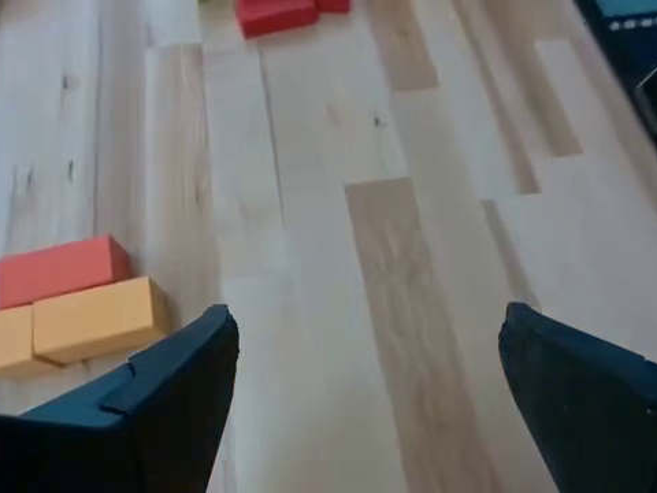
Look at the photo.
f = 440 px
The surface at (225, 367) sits 93 millimeters from the camera.
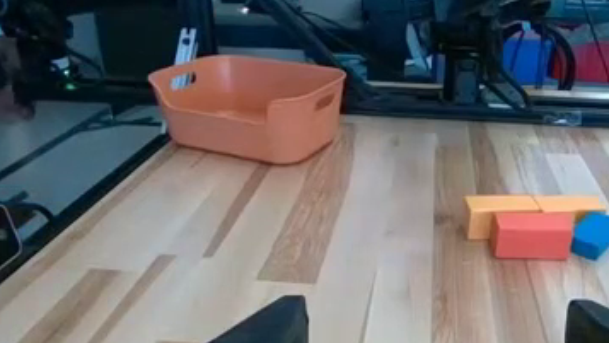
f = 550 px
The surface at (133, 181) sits 599 millimeters from the camera.
